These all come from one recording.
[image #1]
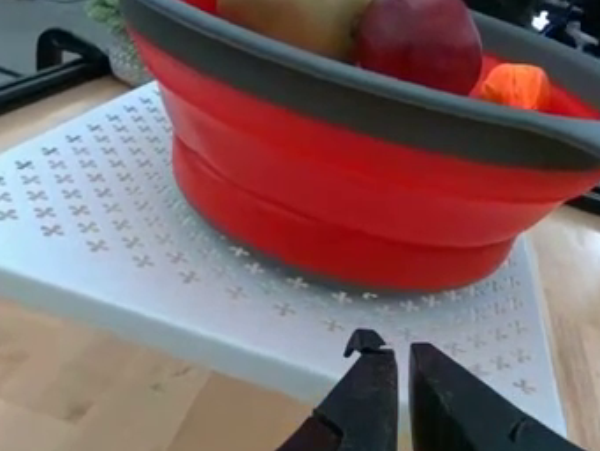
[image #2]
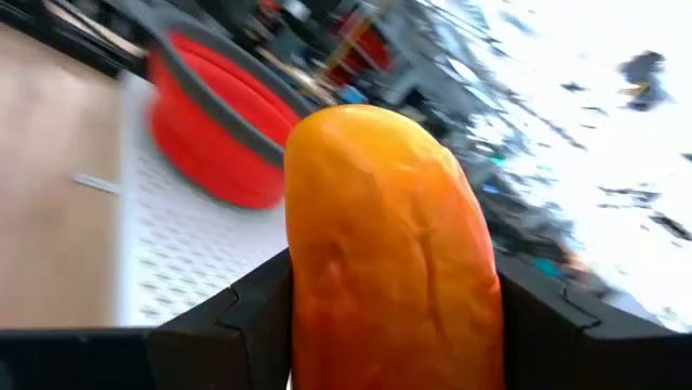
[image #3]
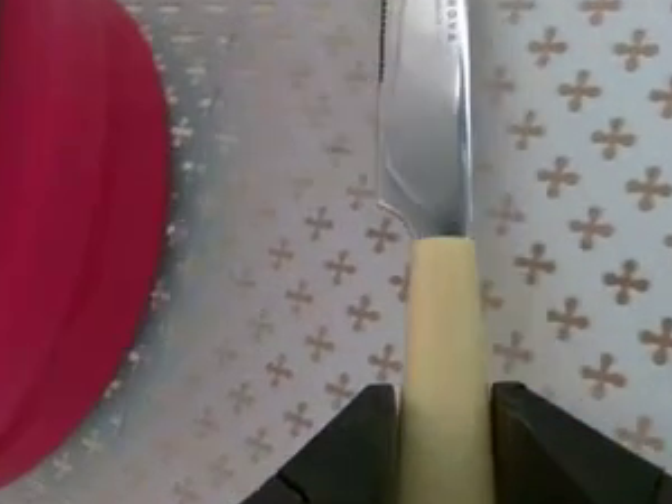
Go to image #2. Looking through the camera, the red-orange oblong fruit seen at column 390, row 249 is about 3 in away.
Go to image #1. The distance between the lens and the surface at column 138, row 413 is 12 in.
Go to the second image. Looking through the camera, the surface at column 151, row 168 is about 10 in away.
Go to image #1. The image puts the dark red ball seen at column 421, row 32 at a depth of 8 in.
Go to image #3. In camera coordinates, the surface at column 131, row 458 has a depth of 6 in.
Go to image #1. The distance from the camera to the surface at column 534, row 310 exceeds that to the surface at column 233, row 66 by 3 in.
